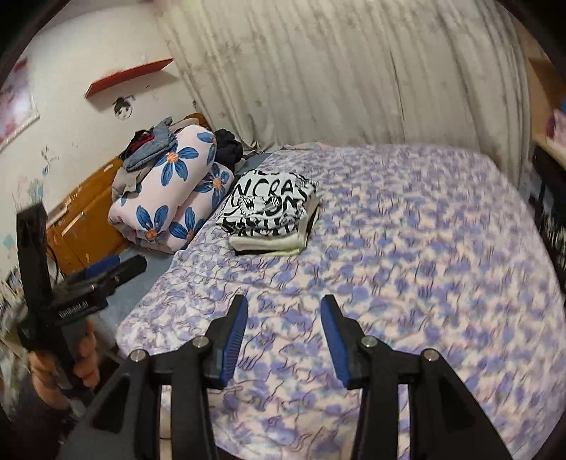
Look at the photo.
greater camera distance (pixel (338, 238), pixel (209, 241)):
pixel (209, 241)
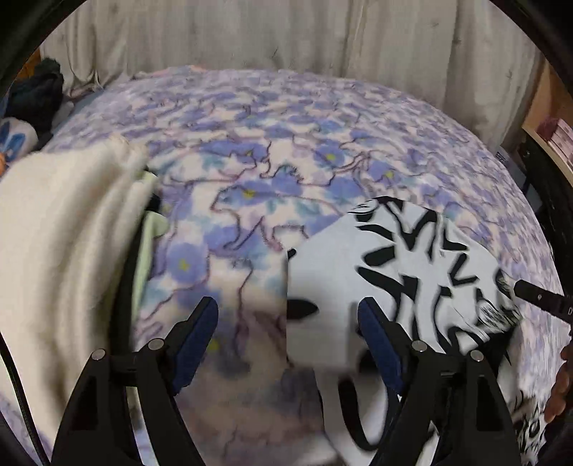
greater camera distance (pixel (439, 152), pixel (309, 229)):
pixel (439, 152)
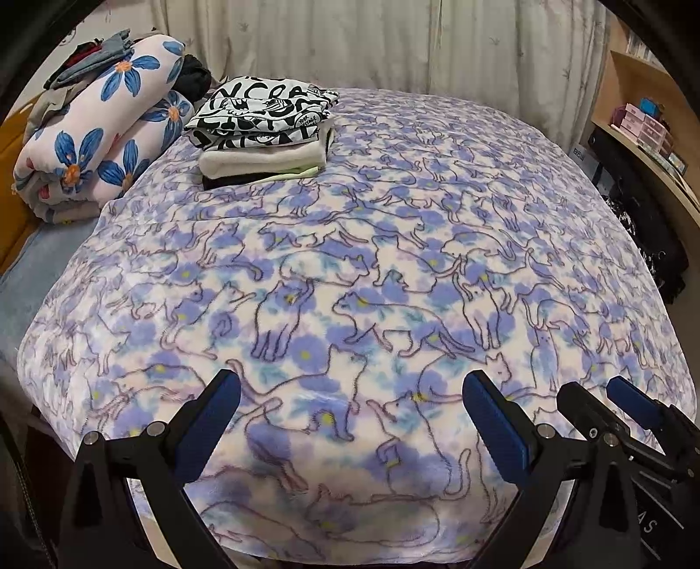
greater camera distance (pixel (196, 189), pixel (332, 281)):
pixel (196, 189)
